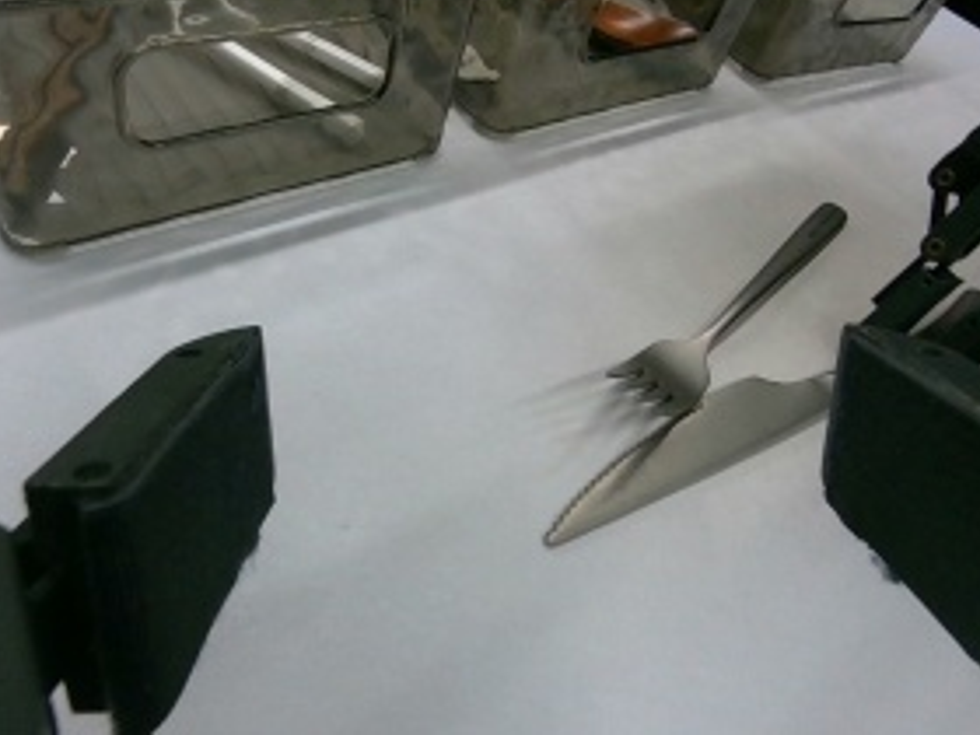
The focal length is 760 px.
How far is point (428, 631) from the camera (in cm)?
17.4
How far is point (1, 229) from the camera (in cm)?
21.9
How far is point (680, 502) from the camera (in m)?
0.214
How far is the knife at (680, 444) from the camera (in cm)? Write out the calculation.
Real span ~ 1.8 cm
Opposite edges: (670, 424), (697, 477)
Apparent span = sqrt((697 - 670)**2 + (477 - 424)**2) = 59 px
Distance = focal length * real span / apparent span = 760 * 1.8 / 59 = 23.2 cm
